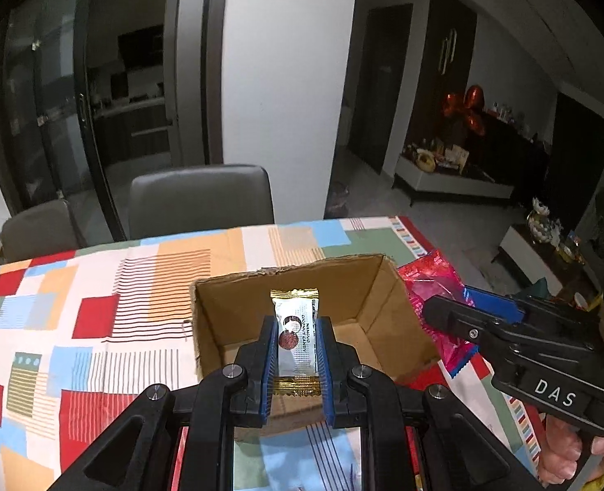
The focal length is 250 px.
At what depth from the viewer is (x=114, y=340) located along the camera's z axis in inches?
12.13

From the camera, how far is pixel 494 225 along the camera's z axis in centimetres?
228.5

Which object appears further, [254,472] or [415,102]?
[415,102]

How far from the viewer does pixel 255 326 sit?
1.043ft

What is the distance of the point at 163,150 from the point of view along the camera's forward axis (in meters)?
2.63

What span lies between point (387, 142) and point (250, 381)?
9.409 feet

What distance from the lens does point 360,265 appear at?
0.30 metres

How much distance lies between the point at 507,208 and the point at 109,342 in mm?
4243

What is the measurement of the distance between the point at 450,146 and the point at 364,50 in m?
1.65

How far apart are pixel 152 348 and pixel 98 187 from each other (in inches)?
51.42

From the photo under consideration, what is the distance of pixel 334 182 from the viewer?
6.146 ft

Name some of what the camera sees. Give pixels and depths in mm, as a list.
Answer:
- open cardboard box (378, 305): 330 mm
- pink packet (431, 280): 140 mm

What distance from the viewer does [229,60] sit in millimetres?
863

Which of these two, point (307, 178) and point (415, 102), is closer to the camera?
point (307, 178)

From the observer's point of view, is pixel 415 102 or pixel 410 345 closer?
pixel 410 345

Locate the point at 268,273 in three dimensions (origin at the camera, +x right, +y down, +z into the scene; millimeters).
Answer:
(-35, 29, 261)

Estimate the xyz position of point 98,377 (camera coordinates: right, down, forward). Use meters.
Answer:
(-0.312, 0.197, 0.252)

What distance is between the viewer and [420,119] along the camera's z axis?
6.731 ft
